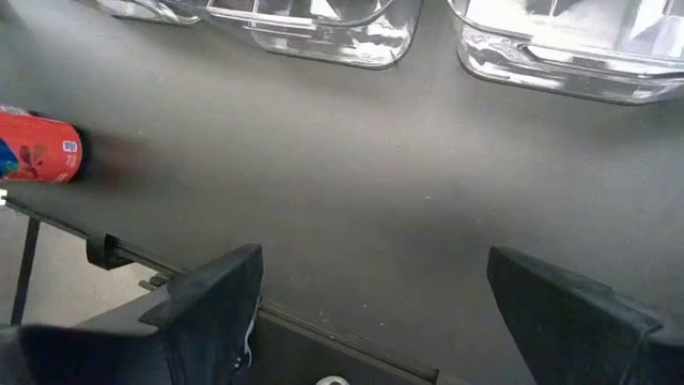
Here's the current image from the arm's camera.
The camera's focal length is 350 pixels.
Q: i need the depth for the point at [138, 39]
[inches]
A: The point at [138, 39] sits about 13.7 inches away.
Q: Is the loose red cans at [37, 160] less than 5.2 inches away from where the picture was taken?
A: No.
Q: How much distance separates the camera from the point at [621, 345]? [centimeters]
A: Close to 6.1 centimeters.
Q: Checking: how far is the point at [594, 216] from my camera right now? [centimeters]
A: Looks like 24.3 centimeters.
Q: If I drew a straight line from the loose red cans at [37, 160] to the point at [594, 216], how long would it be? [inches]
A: I get 18.8 inches.
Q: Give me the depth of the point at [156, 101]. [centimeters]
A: About 34.4 centimeters.
